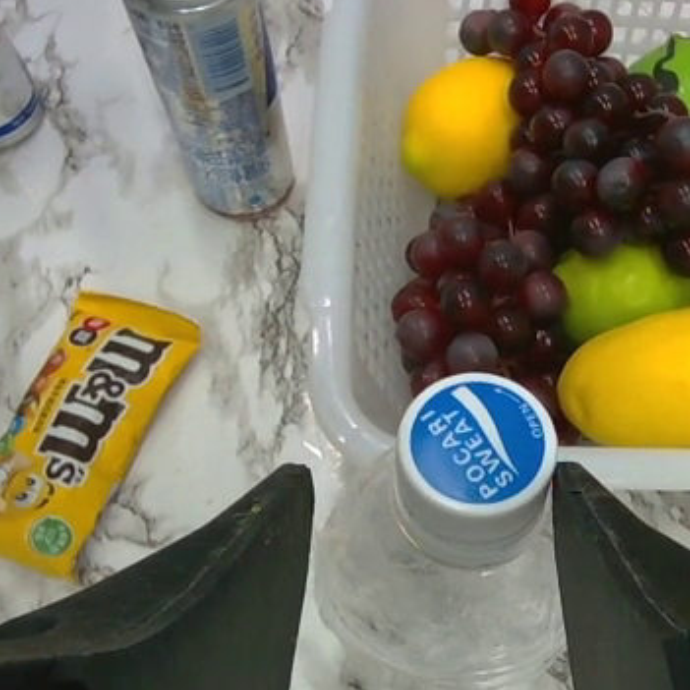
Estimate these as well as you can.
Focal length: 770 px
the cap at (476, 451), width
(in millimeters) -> About 27 mm.
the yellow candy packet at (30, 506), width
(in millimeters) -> About 53 mm.
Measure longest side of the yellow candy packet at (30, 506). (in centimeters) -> About 12.3 cm.
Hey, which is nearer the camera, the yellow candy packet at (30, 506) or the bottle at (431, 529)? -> The bottle.
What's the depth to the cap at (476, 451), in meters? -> About 0.134 m.
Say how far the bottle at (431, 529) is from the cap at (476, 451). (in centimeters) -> About 1.6 cm.
